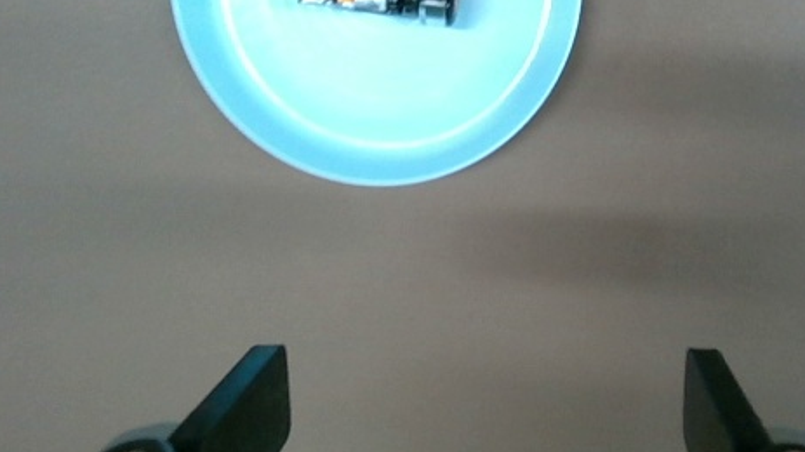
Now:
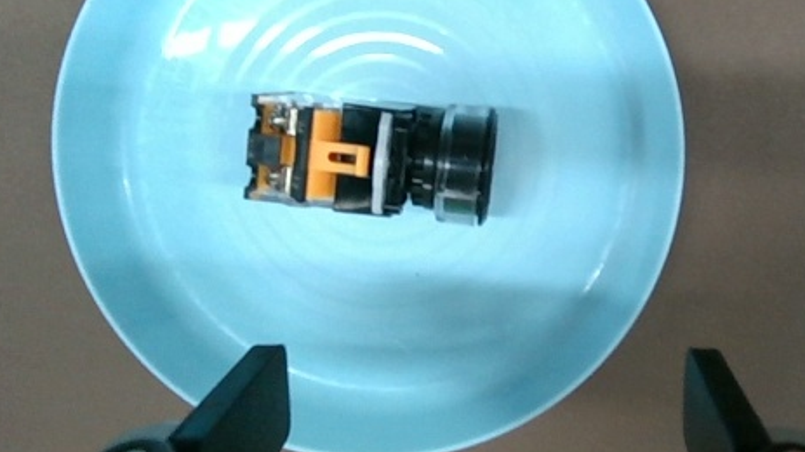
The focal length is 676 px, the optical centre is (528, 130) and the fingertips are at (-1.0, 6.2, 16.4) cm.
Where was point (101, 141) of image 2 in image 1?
out of view
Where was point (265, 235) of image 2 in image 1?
[307, 35]
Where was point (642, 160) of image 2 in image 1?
out of view
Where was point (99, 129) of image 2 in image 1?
out of view
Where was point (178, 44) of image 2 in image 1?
out of view
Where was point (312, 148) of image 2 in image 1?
out of view
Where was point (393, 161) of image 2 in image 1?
out of view
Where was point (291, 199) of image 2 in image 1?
[327, 2]
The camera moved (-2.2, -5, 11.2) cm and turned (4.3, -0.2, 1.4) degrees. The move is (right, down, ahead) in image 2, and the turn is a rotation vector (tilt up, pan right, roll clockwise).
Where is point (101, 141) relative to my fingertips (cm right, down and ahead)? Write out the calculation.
In image 1: out of view, so can't triangulate
Estimated depth ≈ 20.2 cm
Right of the camera = (x - centre x) · depth / focal length = (101 - 528) · 20.2 / 676 = -12.8 cm
Down from the camera = (y - centre y) · depth / focal length = (141 - 130) · 20.2 / 676 = 0.3 cm
Offset = (right, down, depth) - fingertips = (-12.8, 0.3, 20.2) - (-1.0, 6.2, 16.4) = (-11.8, -5.9, 3.8) cm
Between the fingers? no
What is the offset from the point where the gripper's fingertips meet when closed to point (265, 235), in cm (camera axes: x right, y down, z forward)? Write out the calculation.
In image 1: (307, 35)
Lens distortion: small
Corrected for the turn = (307, 35) rotated by (-4.3, 0.2, -1.4) degrees = (310, 92)
Parallax in y = 92 - 235 = -143 px
Pixels from centre = 92 - 130 = -38 px
Depth = (focal length · move down - pixels from centre · move ahead) / parallax = (676 · (-5) - (-38) · 11.2) / (-143) = (-3380 - (-425.6)) / (-143) = -2954.4 / (-143) = 20.7 cm
Right of the camera = (x - centre x) · depth / focal length = (265 - 528) · 20.7 / 676 = -8.1 cm
Down from the camera = (y - centre y) · depth / focal length = (235 - 130) · 20.7 / 676 = 3.2 cm
Offset = (right, down, depth) - fingertips = (-8.1, 3.2, 20.7) - (-1.0, 6.2, 16.4) = (-7.1, -3.0, 4.3) cm
Between the fingers? no
